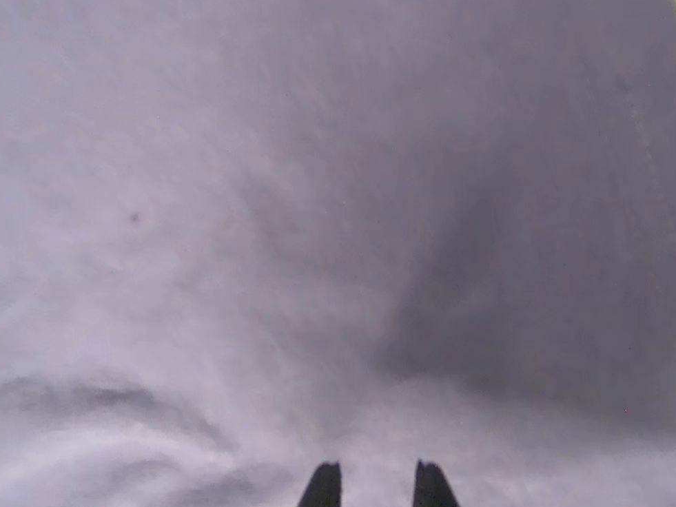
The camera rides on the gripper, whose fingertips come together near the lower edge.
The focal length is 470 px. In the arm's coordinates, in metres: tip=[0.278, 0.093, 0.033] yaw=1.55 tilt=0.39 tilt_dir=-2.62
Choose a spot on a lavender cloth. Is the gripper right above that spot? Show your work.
Lavender cloth: at (234, 171)
Where the gripper would land: (396, 422)
Gap right in the picture ≈ -0.039 m
Gap up in the picture ≈ 0.060 m
Picture right, in the arm's axes = (cos(yaw), sin(yaw)) = (cos(1.55), sin(1.55)) = (0.021, 1.000)
Picture up, in the arm's axes = (-sin(yaw), cos(yaw)) = (-1.000, 0.021)
Move = gap right × picture right + gap up × picture up = -0.039 × (0.021, 1.000) + 0.060 × (-1.000, 0.021) = (-0.061, -0.038) m
Goal = tip + move = (0.278, 0.093) + (-0.061, -0.038) = (0.217, 0.055) m
Distance to move = √((-0.061)² + (-0.038)²) = 0.072 m
Lined up (within 0.02 m)? 0.072 ≥ 0.02, so no
